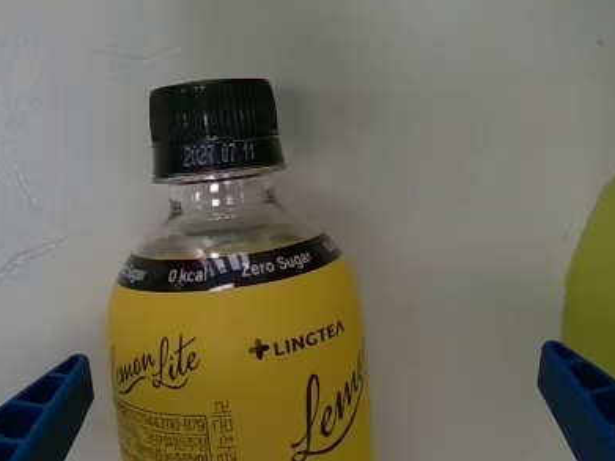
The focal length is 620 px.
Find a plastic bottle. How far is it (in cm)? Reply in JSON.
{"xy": [249, 424], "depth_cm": 12.6}
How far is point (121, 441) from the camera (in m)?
0.140
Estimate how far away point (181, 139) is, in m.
0.140
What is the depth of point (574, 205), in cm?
22.5
